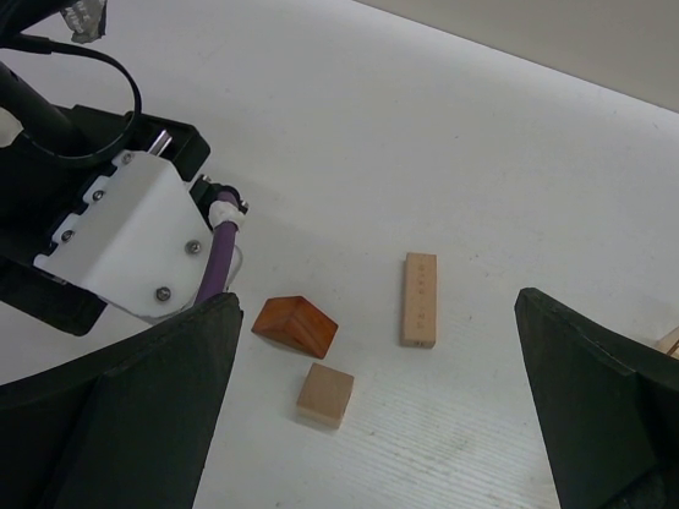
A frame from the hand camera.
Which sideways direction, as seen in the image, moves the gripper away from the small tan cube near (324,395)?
right
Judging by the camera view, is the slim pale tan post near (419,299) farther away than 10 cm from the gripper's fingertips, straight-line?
Yes.
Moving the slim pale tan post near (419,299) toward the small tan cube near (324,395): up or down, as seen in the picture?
down
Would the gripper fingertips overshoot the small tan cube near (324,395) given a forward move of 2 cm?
No.
